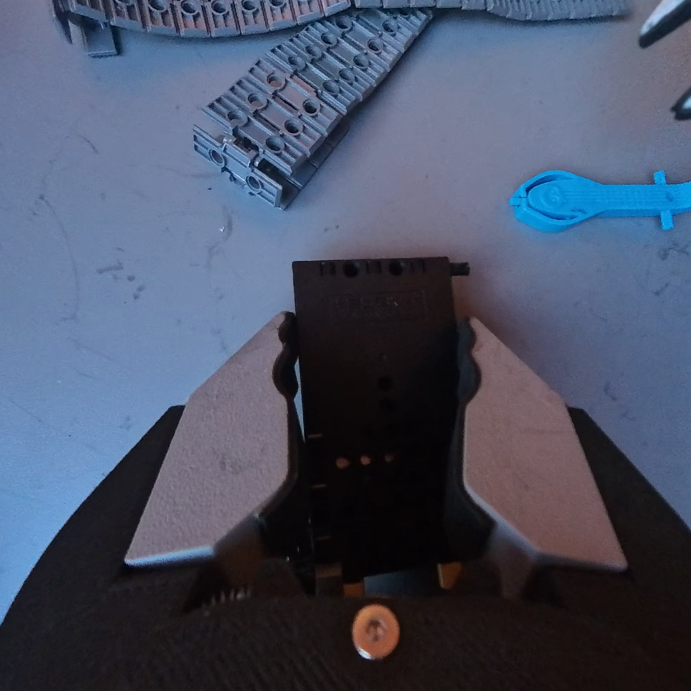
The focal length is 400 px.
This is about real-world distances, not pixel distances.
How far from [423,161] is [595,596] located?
0.170m

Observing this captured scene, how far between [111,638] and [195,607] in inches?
0.40

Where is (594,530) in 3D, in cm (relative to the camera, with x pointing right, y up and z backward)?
(4.2, -3.1, -6.1)

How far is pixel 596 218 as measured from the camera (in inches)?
7.01

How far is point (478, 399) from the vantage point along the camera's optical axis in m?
0.090

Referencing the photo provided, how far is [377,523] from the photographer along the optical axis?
0.417 ft

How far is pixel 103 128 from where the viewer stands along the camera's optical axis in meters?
0.166

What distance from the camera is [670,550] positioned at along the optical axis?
0.188 ft

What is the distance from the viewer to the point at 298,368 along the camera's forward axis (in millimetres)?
133

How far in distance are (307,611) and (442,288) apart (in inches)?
4.49

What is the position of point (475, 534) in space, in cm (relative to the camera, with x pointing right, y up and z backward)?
(2.4, -3.4, -6.8)

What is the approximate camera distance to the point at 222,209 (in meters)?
0.165

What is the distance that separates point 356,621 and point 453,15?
0.242 metres

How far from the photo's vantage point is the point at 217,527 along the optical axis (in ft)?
0.220

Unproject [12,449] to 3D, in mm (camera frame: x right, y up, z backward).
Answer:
(-111, -36, -145)

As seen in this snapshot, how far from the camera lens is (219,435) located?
3.36 inches
